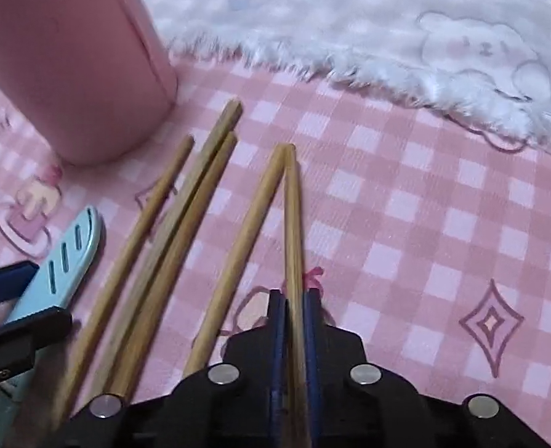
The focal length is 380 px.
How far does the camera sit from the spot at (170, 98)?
0.181 meters
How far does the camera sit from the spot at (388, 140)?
0.155 meters
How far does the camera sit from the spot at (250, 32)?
0.192 meters
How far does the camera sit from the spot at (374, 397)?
0.073 meters
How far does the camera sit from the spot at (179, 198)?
0.154 meters
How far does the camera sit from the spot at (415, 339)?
0.122 meters
